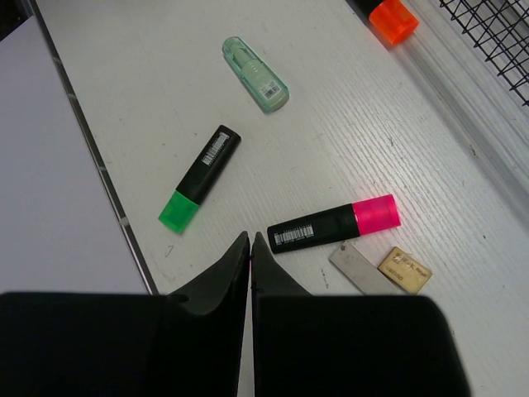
[INFO] the beige eraser at (399, 266) estimated length: 33 millimeters
[INFO] the green-capped highlighter at (192, 190) len: 104 millimeters
[INFO] the pink highlighter at (350, 221) estimated length: 104 millimeters
[INFO] width (the beige eraser at (399, 266)): 22 millimeters
[INFO] range to the pink highlighter at (350, 221): 253 millimeters
[INFO] line length the beige eraser at (399, 266) to the green-capped highlighter at (192, 190): 184 millimeters
